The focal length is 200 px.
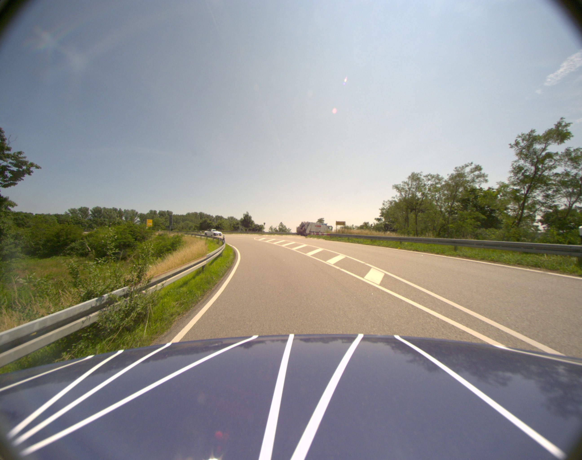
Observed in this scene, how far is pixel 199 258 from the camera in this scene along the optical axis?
12574mm

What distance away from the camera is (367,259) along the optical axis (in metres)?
10.4

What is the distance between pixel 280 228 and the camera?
67119 millimetres

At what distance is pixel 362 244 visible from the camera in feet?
57.3

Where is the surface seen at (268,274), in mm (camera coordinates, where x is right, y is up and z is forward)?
(-893, -1597, 7756)

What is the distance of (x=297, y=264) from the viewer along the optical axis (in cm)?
963

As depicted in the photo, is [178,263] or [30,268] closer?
[178,263]

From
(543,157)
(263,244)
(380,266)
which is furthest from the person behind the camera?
(263,244)

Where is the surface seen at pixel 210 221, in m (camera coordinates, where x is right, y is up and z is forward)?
(-31.62, 4.21, 79.21)

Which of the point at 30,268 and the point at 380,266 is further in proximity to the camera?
the point at 30,268

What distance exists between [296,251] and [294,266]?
17.4 ft

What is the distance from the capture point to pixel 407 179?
2289 cm

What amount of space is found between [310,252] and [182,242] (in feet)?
62.0

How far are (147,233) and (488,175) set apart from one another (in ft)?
159

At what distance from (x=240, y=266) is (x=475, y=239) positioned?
51.7ft

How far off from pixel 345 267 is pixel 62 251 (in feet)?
192

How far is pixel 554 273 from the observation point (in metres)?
5.88

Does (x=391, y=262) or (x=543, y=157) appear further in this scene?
(x=543, y=157)

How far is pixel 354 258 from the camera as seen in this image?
34.9 ft

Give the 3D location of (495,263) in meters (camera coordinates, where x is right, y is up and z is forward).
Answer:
(7.43, -1.15, 7.48)

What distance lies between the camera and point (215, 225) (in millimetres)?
79736

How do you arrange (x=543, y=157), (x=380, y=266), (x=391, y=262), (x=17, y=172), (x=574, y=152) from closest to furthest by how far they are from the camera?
(x=380, y=266)
(x=391, y=262)
(x=574, y=152)
(x=543, y=157)
(x=17, y=172)

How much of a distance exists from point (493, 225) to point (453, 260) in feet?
38.3
